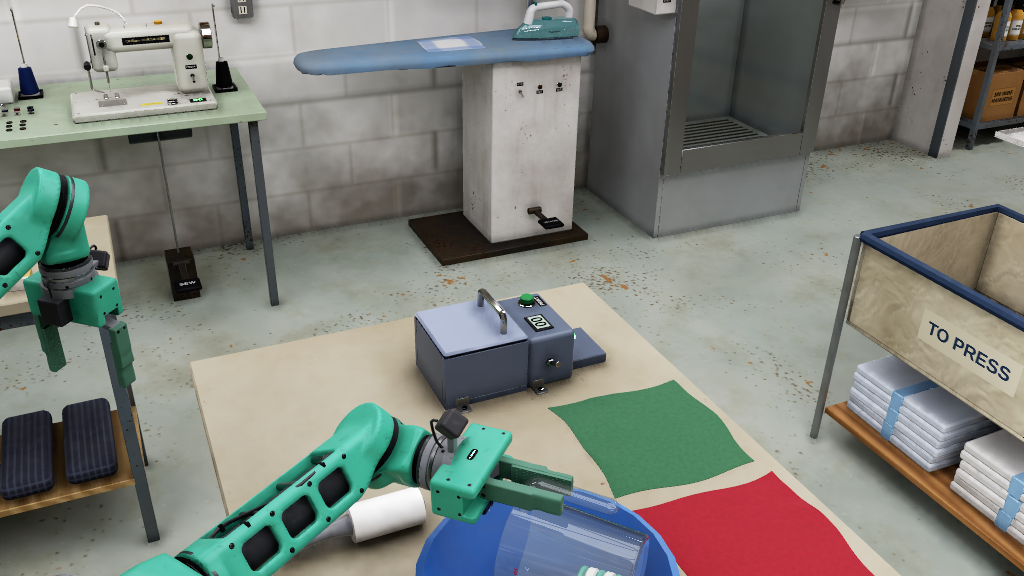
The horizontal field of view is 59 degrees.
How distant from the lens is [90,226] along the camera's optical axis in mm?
2294

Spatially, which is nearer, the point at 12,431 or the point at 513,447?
the point at 513,447

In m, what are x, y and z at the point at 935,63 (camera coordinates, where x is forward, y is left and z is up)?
(5.022, -2.344, 1.242)

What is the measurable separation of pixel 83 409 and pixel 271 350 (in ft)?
3.63

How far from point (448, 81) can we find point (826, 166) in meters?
2.22

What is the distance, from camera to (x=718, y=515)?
4.256ft

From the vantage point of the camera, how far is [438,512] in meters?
0.97

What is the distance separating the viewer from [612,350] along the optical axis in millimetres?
1679

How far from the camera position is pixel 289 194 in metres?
4.00

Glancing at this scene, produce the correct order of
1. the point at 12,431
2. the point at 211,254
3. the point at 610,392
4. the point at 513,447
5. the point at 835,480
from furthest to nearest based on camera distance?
the point at 211,254
the point at 835,480
the point at 12,431
the point at 610,392
the point at 513,447

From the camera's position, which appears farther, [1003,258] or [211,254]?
[211,254]

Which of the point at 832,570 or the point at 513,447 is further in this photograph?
the point at 513,447

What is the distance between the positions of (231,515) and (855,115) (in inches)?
196.11

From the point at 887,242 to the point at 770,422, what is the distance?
70.7 cm

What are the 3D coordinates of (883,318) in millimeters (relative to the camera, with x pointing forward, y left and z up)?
(2509, -1027, -84)

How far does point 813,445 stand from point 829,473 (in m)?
0.13

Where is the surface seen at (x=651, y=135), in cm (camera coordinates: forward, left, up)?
(397.6, -61.1, 66.8)

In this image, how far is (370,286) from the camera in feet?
12.05

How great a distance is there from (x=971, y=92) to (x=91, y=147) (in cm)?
465.9

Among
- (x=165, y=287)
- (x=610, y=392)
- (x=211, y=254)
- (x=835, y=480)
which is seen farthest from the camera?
(x=211, y=254)

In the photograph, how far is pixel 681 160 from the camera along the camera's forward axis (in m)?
3.96

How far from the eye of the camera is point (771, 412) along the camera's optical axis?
2.97 metres

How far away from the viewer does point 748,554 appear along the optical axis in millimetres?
1231
